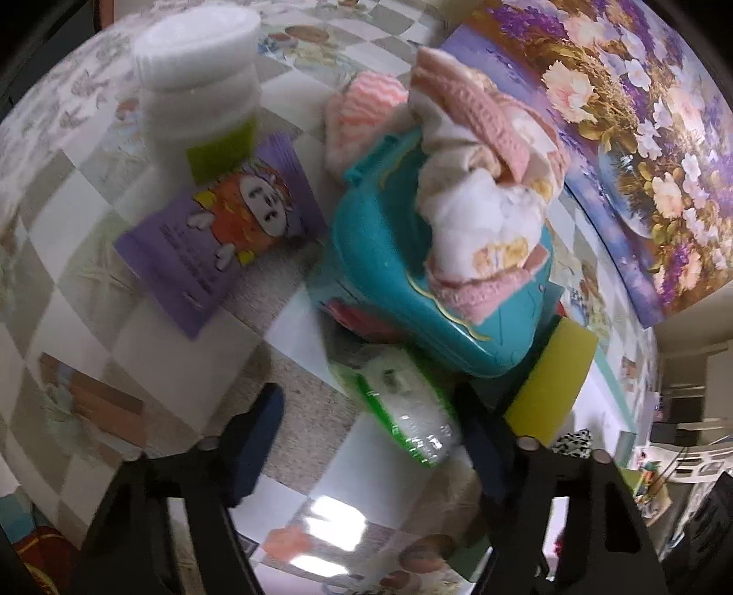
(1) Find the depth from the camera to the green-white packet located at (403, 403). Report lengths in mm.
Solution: 90 mm
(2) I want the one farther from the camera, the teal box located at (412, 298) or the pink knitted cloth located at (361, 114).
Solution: the pink knitted cloth
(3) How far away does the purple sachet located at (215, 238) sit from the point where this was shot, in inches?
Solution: 4.2 in
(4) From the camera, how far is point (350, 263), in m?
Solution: 0.073 m
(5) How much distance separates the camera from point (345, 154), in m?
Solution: 0.133 m
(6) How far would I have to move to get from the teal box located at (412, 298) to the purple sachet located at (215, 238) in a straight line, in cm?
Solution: 9.1 cm
